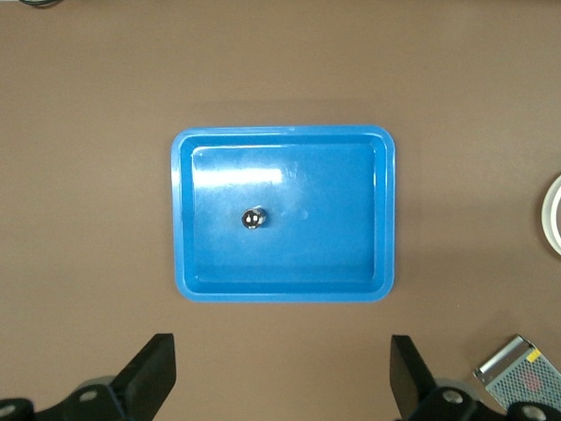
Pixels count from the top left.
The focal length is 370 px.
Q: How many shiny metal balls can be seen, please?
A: Just one.
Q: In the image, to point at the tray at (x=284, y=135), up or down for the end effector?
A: up
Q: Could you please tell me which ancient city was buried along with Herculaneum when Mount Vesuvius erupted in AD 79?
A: Pompeii was buried along with Herculaneum in that eruption.
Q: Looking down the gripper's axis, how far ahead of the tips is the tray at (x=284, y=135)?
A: 0.397 m
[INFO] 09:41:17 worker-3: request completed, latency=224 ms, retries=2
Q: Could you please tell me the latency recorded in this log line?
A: The recorded latency is 224 ms.
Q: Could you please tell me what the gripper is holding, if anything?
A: The gripper isn't holding anything; its jaws are apart and empty.
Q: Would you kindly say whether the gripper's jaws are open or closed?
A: The gripper's jaws are open.
